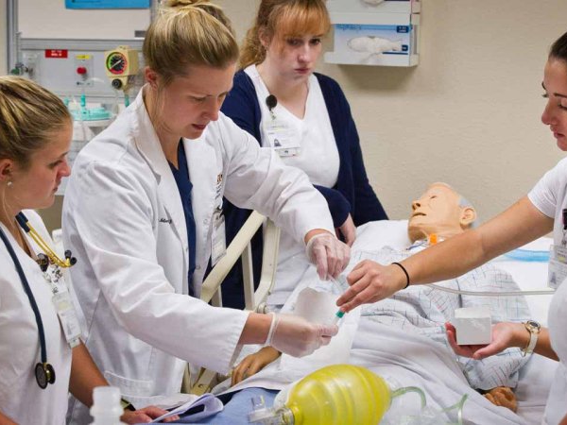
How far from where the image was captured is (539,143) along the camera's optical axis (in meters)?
4.04

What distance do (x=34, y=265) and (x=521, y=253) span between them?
221 centimetres

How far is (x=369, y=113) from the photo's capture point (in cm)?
426

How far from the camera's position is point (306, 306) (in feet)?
6.74

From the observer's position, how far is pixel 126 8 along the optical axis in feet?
13.9

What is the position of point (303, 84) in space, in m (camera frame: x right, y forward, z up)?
(0.08, 3.45, 0.50)

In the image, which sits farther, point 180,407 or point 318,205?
point 318,205

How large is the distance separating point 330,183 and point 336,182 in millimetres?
63

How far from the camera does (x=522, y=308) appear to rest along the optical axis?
2616 mm

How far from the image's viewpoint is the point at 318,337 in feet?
6.33

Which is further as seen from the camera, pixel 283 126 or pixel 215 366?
pixel 283 126

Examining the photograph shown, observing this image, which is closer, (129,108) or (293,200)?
(129,108)

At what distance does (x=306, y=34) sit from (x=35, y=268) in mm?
1799

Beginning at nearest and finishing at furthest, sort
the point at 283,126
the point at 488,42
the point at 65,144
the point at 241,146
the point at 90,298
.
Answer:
the point at 65,144, the point at 90,298, the point at 241,146, the point at 283,126, the point at 488,42

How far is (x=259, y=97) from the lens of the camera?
10.9 ft

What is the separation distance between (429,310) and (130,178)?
102 cm

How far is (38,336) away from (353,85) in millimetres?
2883

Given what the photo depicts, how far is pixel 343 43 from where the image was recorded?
4.11 meters

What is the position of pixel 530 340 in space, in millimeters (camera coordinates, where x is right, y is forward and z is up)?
(562, 2012, -291)

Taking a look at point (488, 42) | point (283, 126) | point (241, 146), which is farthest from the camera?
point (488, 42)

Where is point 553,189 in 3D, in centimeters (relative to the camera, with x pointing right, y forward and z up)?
(67, 219, 6)

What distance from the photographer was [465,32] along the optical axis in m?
4.06

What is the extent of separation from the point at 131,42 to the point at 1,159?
2.75 m
